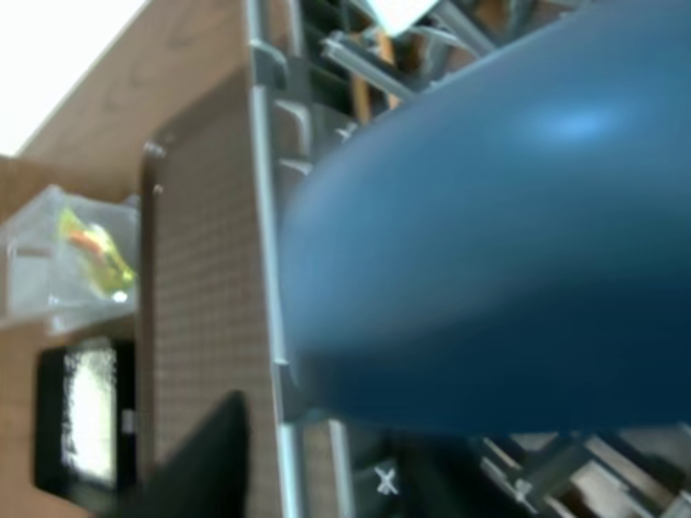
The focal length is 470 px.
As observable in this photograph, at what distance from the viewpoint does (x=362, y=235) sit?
8.0 centimetres

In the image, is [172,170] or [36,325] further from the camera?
[36,325]

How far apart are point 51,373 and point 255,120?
0.597m

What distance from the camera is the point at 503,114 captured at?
69 millimetres

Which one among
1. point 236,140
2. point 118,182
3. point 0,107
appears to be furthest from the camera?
point 0,107

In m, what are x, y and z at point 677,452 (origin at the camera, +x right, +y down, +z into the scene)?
(0.139, 0.082, 0.205)

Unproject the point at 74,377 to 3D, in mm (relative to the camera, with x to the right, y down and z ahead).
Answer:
(-388, 170, 640)

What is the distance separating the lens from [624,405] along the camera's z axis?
6.6 cm

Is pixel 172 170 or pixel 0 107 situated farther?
pixel 0 107

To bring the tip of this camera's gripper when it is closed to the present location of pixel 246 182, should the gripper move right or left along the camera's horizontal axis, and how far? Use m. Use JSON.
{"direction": "left", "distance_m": 0.085}

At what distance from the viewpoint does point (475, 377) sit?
71 millimetres

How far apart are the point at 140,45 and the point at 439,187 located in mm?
680

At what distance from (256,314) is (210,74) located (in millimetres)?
272

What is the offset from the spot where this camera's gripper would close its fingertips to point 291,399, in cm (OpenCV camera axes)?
(-2.0, 3.5, 13.6)

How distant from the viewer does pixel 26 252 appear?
0.688 metres

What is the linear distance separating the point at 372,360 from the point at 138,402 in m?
0.489

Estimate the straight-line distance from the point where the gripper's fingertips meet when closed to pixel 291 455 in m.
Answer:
0.144

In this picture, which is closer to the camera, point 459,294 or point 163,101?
point 459,294

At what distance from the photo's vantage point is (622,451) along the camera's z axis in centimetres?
21.7

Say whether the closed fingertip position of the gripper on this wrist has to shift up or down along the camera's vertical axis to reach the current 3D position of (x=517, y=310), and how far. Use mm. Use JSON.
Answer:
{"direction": "up", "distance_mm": 27}

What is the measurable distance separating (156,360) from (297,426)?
329mm

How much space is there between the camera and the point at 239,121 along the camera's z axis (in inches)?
17.47

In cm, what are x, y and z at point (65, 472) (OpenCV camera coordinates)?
(-39.4, 30.1, 62.7)

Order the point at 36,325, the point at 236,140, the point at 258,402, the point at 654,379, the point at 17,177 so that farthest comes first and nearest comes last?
1. the point at 17,177
2. the point at 36,325
3. the point at 236,140
4. the point at 258,402
5. the point at 654,379

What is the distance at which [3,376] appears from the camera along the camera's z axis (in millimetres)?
883

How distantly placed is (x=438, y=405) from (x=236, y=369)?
35.9 centimetres

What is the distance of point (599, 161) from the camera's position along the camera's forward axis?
0.062 meters
